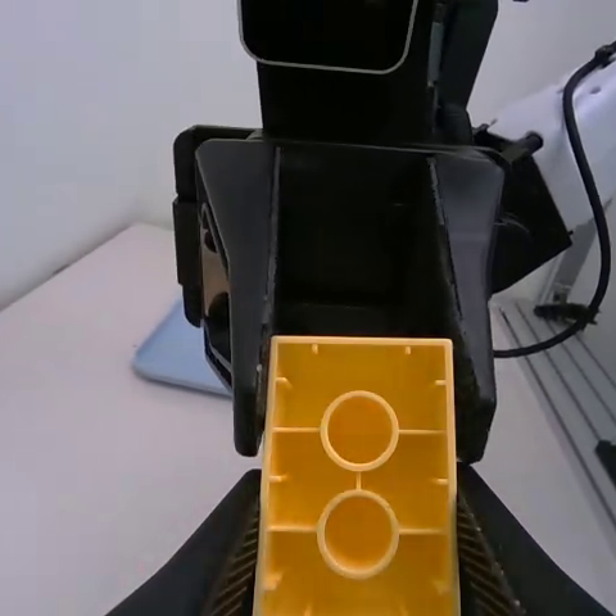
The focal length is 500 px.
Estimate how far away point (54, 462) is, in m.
0.404
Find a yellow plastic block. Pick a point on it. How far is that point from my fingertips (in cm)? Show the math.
Where the fingertips would meet: pixel (357, 494), depth ≈ 9.5 cm
Yellow plastic block: pixel (357, 535), depth ≈ 8.0 cm
Ahead = object depth - fingertip depth = 8.0 - 9.5 = -1.5 cm
Right of the fingertips ≈ 0.0 cm
Down from the fingertips ≈ 0.1 cm
Distance = √(ahead² + right² + down²) = √((-1.5)² + 0.0² + 0.1²) = 1.5 cm
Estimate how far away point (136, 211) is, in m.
0.905
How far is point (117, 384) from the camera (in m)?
0.506
